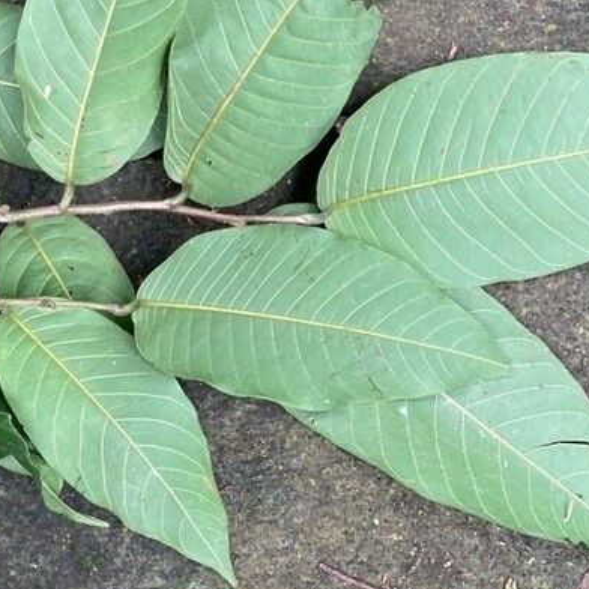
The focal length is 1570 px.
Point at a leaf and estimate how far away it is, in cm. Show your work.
Position in the image: (305, 322)
Opposite edges: (137, 298), (495, 346)
Apparent size = √((495 - 137)² + (346 - 298)²) = 361 px
Physical size ≈ 13.0 cm
Depth = focal length · physical size / apparent size = 1570 · 13.0 / 361 = 56.5 cm
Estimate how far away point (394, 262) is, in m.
0.567
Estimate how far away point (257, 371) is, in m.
0.566
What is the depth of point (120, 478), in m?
0.581
